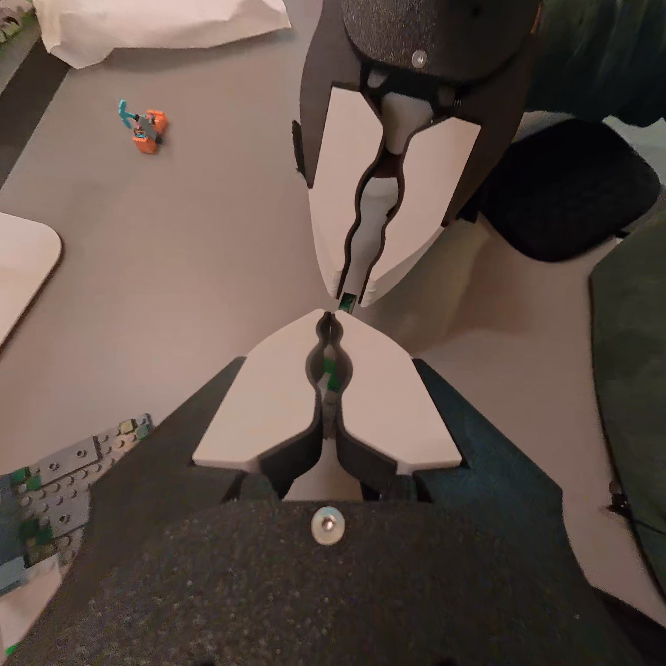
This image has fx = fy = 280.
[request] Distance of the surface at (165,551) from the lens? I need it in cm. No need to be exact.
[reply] 5 cm.
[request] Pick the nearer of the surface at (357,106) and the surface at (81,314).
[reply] The surface at (357,106).
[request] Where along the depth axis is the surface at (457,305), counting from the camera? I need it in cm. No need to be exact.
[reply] 24 cm.
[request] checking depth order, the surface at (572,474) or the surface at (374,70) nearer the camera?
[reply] The surface at (374,70).
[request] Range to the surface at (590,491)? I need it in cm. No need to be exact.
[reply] 20 cm.
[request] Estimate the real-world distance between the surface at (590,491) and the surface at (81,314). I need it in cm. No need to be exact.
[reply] 40 cm.
